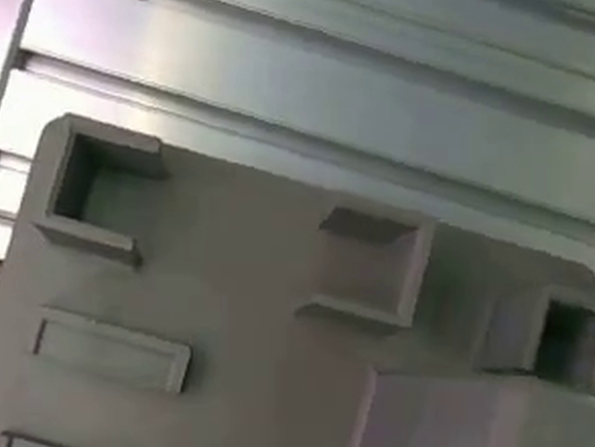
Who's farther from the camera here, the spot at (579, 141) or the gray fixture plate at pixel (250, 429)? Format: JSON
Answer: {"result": "spot at (579, 141)"}
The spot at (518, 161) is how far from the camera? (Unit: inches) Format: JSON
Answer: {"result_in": 13.0}
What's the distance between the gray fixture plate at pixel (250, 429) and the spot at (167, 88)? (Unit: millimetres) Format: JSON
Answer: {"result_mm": 132}
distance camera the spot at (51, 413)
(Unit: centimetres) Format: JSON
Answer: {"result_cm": 27.8}
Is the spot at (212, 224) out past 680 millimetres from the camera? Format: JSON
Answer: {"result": false}
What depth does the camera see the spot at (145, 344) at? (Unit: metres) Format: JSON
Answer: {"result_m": 0.277}
